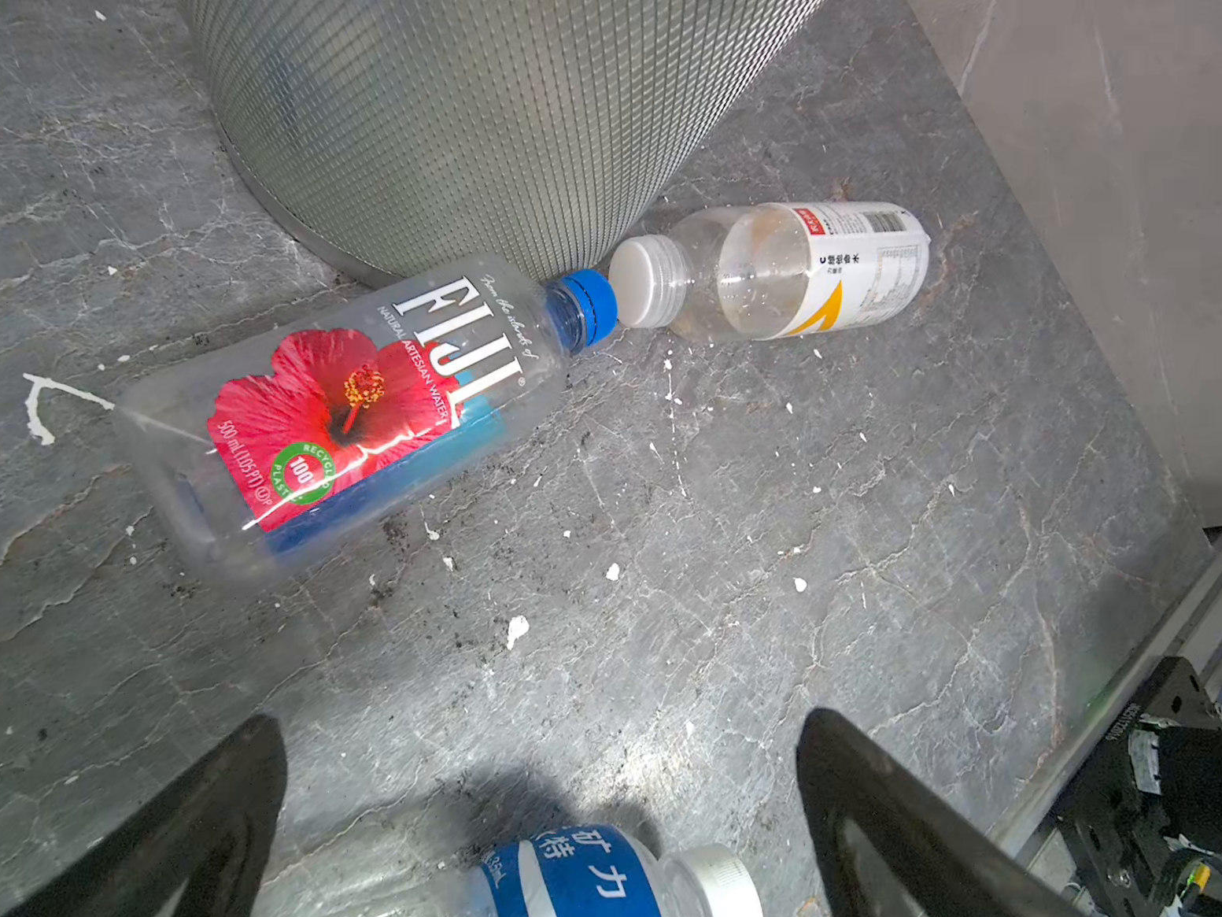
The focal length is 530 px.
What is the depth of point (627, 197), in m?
0.200
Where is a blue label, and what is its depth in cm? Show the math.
Position in the image: (573, 893)
Edge pixels: (489, 884), (649, 884)
Size in the image = 649 − 489 = 160 px
Actual size ≈ 4.8 cm
Depth = focal length × actual size ÷ size in the image = 530 × 4.8 ÷ 160 = 15.9 cm
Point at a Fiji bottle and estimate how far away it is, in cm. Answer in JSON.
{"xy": [289, 434], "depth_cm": 14.5}
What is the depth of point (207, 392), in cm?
14.3
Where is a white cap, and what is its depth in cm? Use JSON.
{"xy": [647, 270], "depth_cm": 24.2}
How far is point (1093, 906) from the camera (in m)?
0.294
